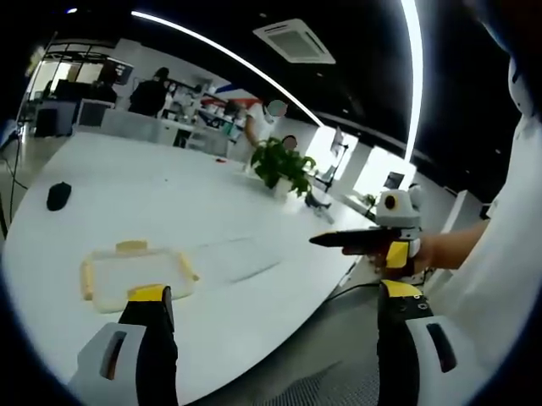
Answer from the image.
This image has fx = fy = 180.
The surface at [232, 343] has a depth from the camera of 19 centimeters.
The surface at [135, 154] has a depth from the camera of 62 centimeters.
The surface at [209, 235] has a depth from the camera of 40 centimeters.
The surface at [237, 216] has a depth from the camera of 56 centimeters.
